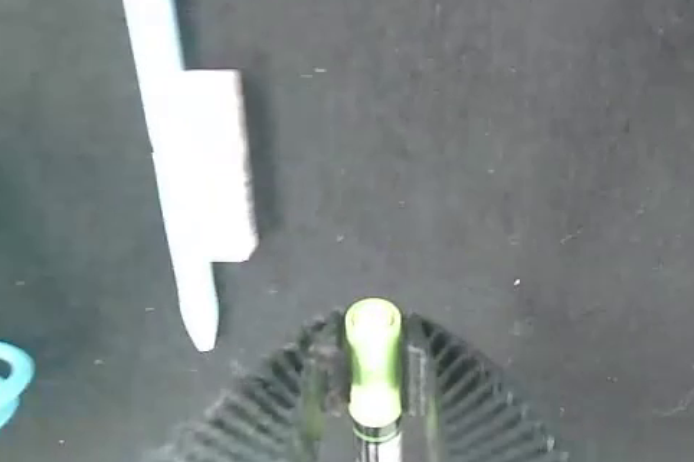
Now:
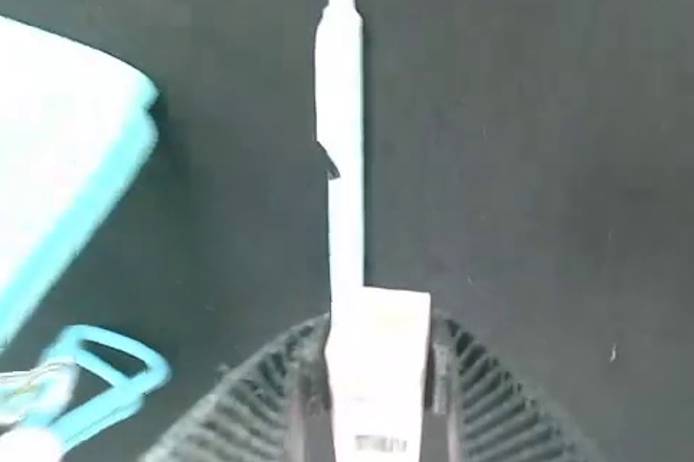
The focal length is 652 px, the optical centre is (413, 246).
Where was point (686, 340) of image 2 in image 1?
[604, 261]
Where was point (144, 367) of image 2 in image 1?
[11, 368]
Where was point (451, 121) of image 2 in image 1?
[266, 47]
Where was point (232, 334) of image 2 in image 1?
[93, 326]
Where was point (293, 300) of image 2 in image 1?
[145, 283]
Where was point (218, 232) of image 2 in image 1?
[39, 224]
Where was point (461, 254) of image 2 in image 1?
[319, 205]
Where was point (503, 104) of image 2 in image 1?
[326, 12]
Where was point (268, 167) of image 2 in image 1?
[67, 142]
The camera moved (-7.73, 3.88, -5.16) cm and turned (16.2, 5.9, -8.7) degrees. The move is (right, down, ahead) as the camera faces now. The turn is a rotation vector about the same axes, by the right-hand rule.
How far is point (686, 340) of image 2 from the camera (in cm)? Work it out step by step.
Match in image 1: (604, 261)
Lens distortion: small
With the camera's turn undone = (604, 261) rotated by (-16.2, -5.9, 8.7) degrees = (522, 474)
Shift in x = 522 - 686 = -164 px
Pixels from centre = 522 - 413 = 109 px
Depth = (focal length * move right - pixels from centre * move ahead) / shift = (652 * (-7.73) - 109 * (-5.16)) / (-164) = (-5039.96 - (-562.44)) / (-164) = -4477.52 / (-164) = 27.3 cm
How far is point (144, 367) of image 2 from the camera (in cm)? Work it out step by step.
Match in image 1: (11, 368)
Lens distortion: small
With the camera's turn undone = (11, 368) rotated by (-16.2, -5.9, 8.7) degrees = (-163, 511)
Shift in x = -163 - 144 = -307 px
Pixels from centre = -163 - 413 = -576 px
Depth = (focal length * move right - pixels from centre * move ahead) / shift = (652 * (-7.73) - (-576) * (-5.16)) / (-307) = (-5039.96 - 2972.16) / (-307) = -8012.12 / (-307) = 26.1 cm
